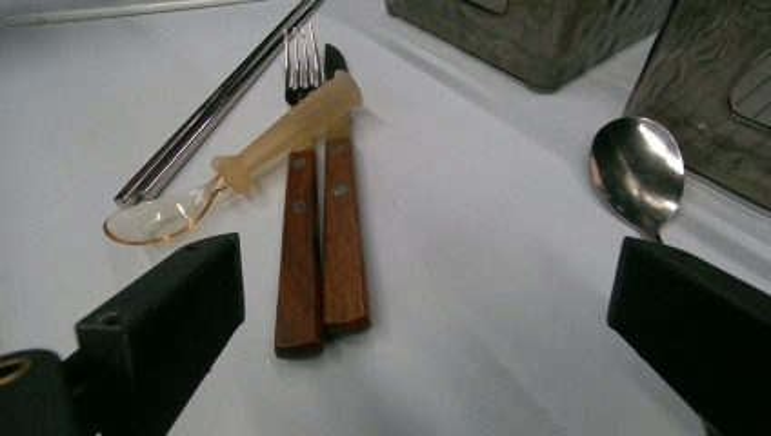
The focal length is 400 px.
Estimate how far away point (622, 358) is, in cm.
12.5
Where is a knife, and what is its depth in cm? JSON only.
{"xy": [346, 293], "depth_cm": 13.7}
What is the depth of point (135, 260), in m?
0.166
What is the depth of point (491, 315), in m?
0.138
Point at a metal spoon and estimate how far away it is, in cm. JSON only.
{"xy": [635, 160], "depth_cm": 16.1}
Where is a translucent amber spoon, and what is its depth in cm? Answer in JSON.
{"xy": [148, 222], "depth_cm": 16.5}
